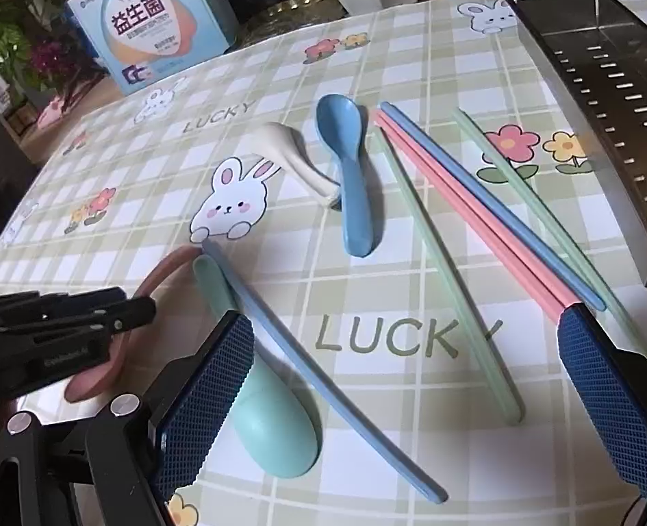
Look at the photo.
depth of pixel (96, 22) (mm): 606
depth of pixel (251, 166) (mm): 342
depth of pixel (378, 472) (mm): 170
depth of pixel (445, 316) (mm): 200
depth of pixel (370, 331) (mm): 213
